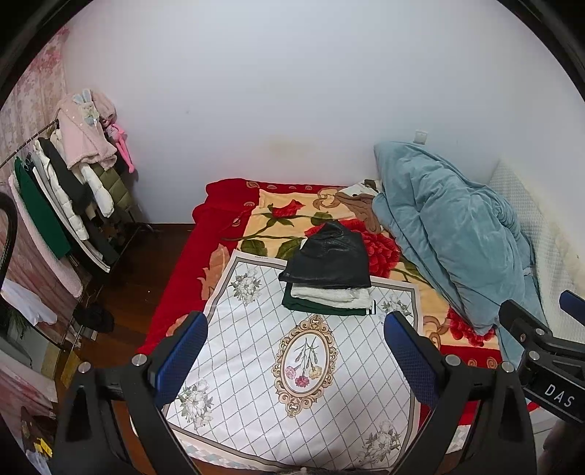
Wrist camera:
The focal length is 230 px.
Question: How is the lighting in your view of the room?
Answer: Bright and fairly even

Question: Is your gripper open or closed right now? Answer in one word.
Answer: Open

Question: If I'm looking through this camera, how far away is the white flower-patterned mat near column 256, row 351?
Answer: 68.4 cm

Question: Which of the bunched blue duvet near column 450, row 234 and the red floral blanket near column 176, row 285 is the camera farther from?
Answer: the red floral blanket

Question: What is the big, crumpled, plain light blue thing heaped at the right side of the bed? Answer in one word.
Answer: Duvet

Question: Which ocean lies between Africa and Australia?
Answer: The Indian Ocean lies between Africa and Australia.

